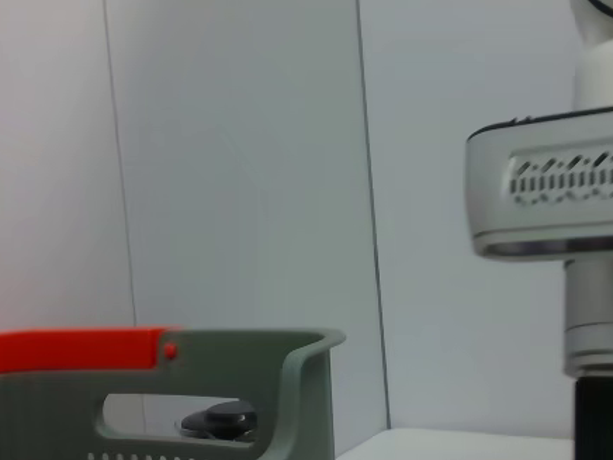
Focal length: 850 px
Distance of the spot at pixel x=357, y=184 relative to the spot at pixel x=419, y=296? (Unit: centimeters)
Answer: 13.8 cm
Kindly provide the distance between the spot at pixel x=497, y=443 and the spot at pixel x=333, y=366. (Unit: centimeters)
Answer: 18.1 cm
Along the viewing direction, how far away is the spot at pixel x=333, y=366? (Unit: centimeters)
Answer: 85.7 cm
